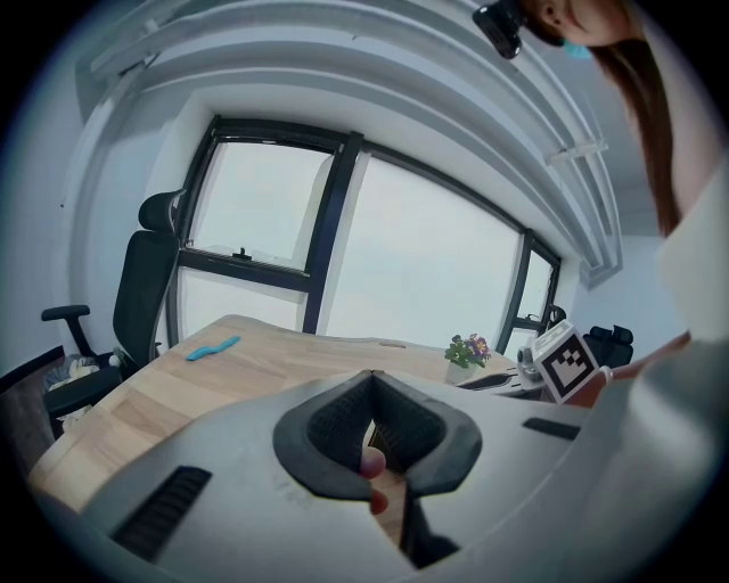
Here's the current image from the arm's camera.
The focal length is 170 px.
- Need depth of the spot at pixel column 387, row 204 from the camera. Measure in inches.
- 38.5in
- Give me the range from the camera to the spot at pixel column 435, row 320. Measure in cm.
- 118.5cm
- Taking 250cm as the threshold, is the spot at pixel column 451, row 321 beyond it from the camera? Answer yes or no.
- no
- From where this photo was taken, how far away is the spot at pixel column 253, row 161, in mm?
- 735mm
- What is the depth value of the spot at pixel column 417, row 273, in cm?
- 109.3cm
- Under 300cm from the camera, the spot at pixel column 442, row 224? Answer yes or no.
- yes
